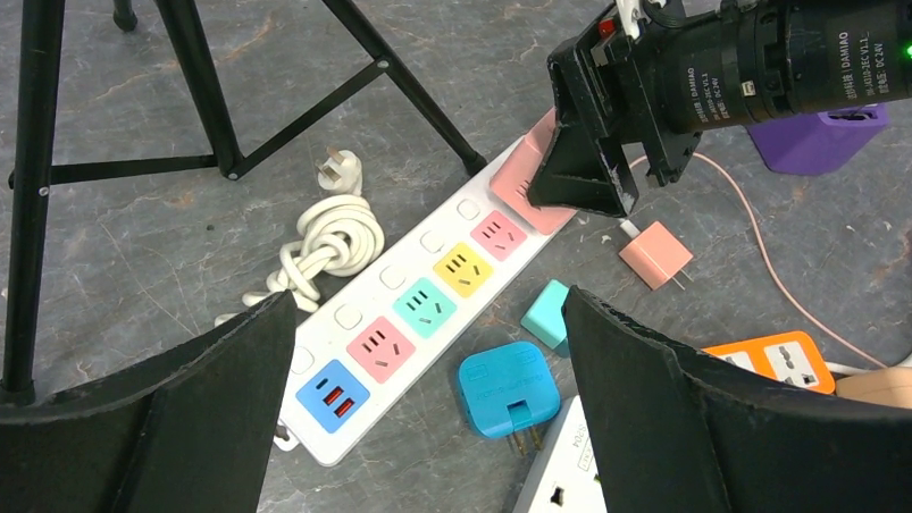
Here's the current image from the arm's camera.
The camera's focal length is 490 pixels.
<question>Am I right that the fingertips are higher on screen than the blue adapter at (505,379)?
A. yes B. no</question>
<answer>A</answer>
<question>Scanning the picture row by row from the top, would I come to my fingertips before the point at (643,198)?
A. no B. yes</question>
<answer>A</answer>
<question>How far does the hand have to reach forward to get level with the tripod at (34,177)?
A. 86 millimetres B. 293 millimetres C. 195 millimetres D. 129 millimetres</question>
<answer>A</answer>
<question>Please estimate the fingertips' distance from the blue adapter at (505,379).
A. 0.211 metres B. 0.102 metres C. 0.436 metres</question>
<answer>A</answer>
